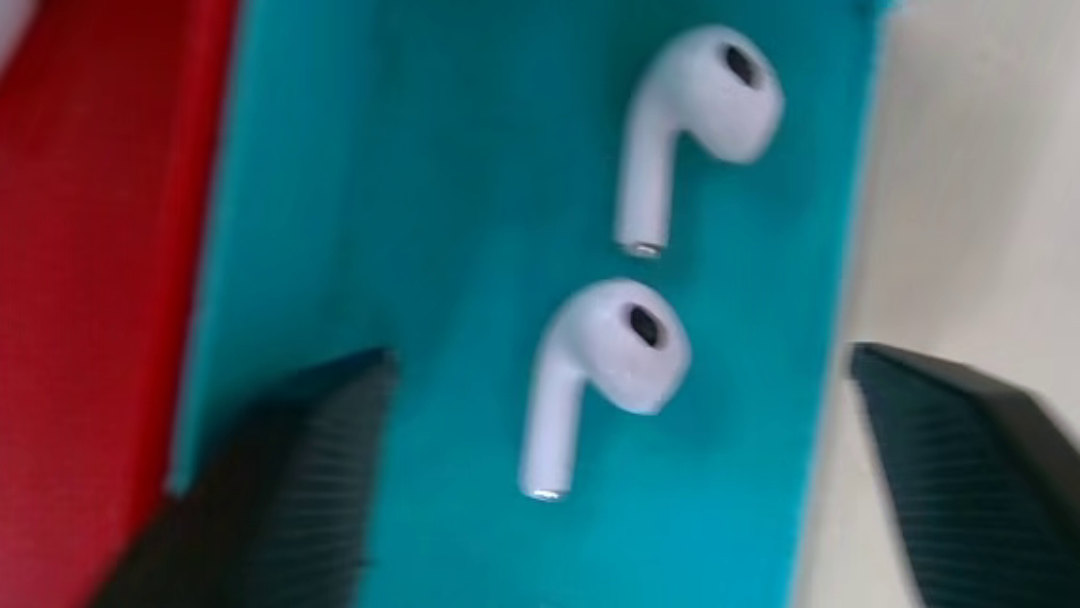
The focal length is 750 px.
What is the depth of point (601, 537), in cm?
12.1
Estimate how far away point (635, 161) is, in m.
0.12
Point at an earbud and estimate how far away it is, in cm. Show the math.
Pixel: (614, 337)
Edges: (525, 434), (667, 306)
Apparent span = √((667 − 525)² + (434 − 306)²) = 191 px
Physical span ≈ 3.0 cm
Distance = focal length × physical span / apparent span = 750 × 3.0 / 191 = 11.8 cm
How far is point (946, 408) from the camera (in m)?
0.08
